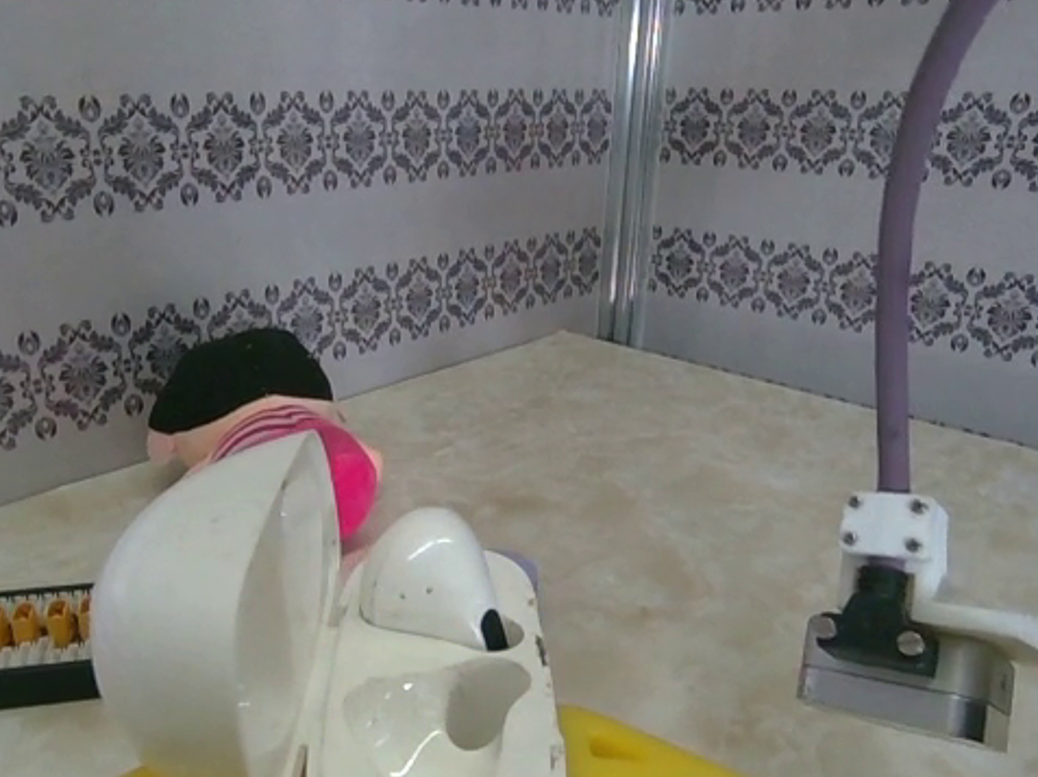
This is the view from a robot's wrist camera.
The plush toy at (253, 388) — depth (m)? Format: JSON

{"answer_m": 0.520}

Roughly how far is the plush toy at (253, 388) from the earbud at (427, 580) in the actual scene (m)? Format: JSON

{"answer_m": 0.452}

Tell me which of the charging case and the earbud at (427, 580) sits nearer to the lens. Format: JSON

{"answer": "charging case"}

Planning a pinch grasp: is the earbud at (427, 580) narrower than the 0.03 m finger gap? Format: JSON

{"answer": true}

